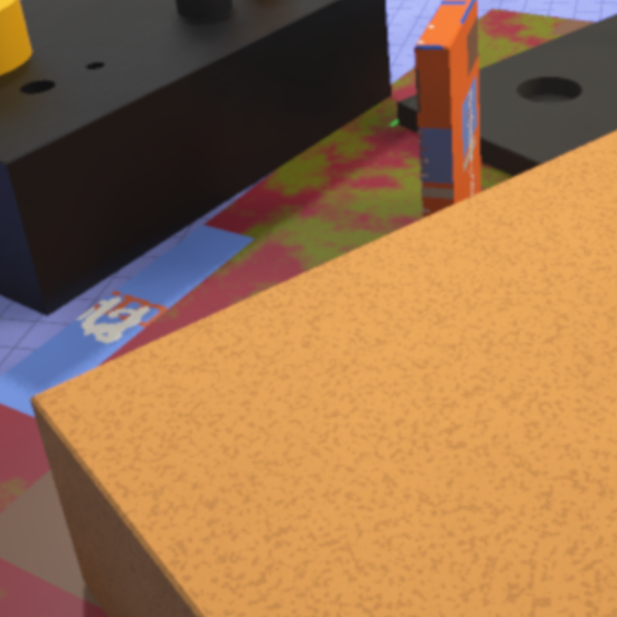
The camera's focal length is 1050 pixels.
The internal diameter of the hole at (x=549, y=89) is 29 mm.
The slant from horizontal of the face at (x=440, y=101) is 90°.
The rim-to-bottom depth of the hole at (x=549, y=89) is 9 mm.
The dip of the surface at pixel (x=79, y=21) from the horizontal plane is 0°.
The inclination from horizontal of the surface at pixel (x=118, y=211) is 90°.
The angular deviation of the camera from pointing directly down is 55°.
